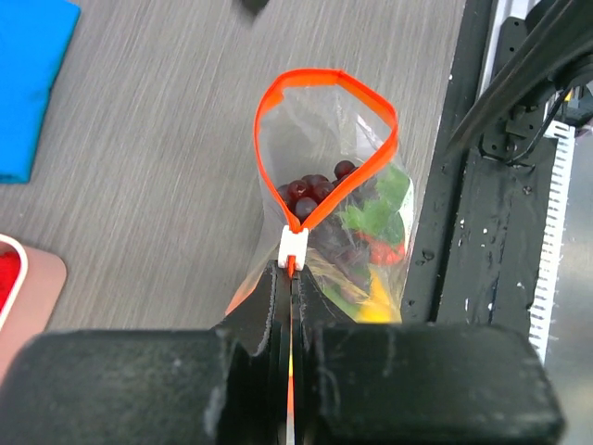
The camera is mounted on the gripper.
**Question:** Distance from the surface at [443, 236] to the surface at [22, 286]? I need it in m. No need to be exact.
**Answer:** My estimate is 0.43 m.

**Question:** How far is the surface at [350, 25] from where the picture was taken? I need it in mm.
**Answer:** 469 mm, roughly.

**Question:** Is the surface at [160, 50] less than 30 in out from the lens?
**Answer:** yes

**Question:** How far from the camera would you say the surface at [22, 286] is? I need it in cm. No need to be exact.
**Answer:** The surface at [22, 286] sits about 31 cm away.

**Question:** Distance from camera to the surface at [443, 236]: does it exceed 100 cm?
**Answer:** no

